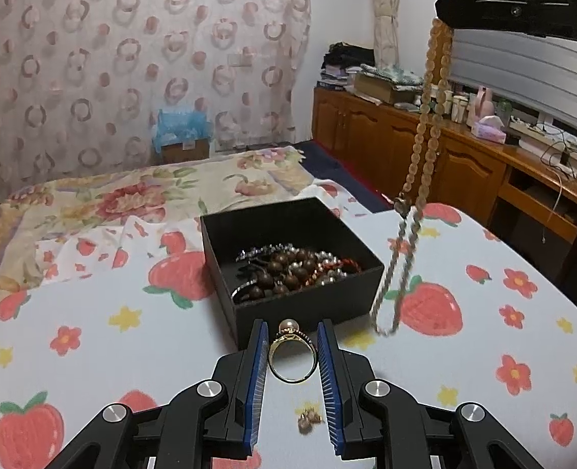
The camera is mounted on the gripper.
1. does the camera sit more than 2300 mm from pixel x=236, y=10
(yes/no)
no
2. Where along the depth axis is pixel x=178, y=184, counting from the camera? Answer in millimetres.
1150 mm
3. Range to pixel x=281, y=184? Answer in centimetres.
119.3 cm
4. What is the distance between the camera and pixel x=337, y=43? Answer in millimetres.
2017 mm
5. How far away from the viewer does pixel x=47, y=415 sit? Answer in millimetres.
160 mm
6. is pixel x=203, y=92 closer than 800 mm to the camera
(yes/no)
no
